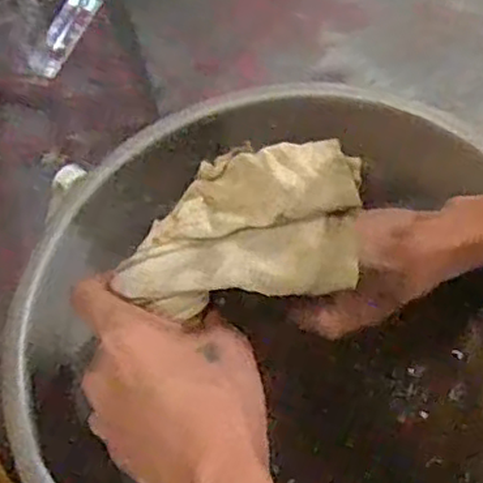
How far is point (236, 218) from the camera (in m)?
0.33
